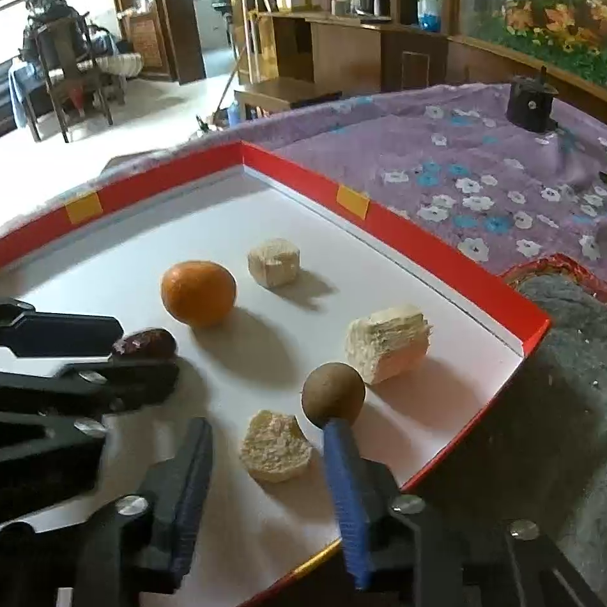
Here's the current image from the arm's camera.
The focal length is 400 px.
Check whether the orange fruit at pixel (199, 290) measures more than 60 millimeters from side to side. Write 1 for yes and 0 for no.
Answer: 0
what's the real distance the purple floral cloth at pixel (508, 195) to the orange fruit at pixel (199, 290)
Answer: Somewhere around 268 millimeters.
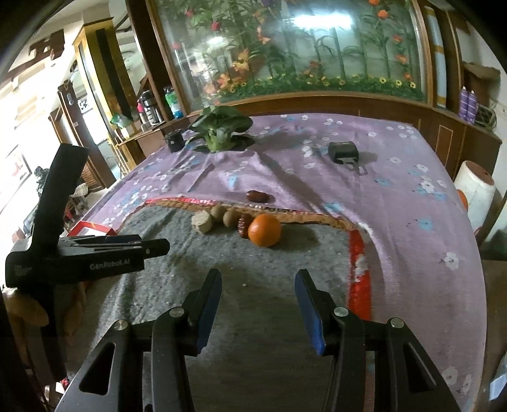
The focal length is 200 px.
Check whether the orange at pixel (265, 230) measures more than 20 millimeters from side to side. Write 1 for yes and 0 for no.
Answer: 1
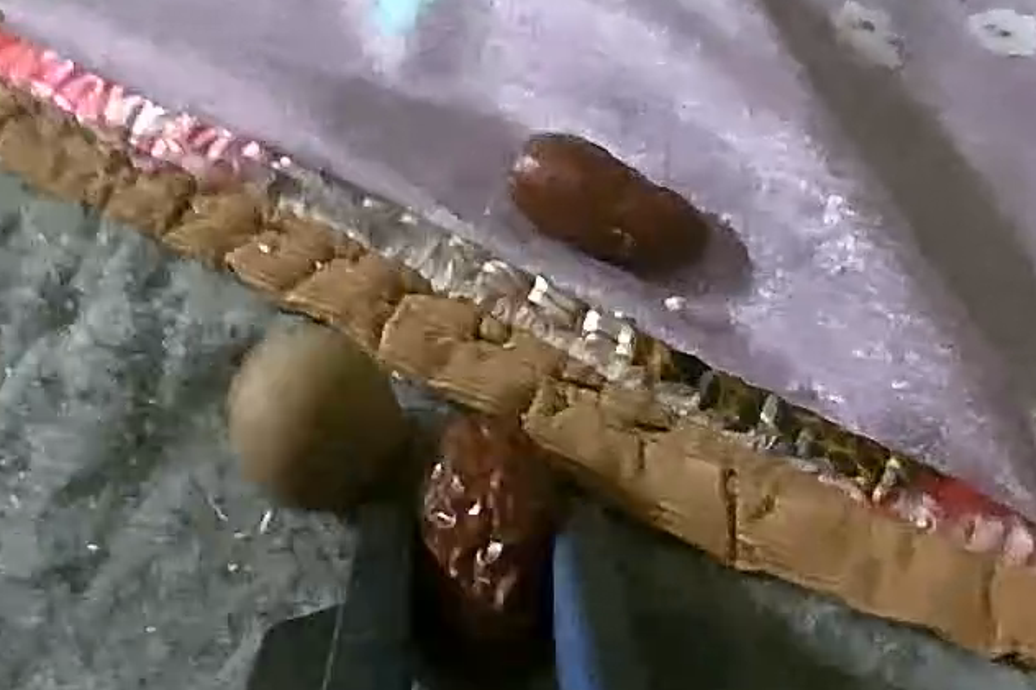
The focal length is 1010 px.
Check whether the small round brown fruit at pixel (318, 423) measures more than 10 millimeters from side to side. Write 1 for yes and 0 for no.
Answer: 1
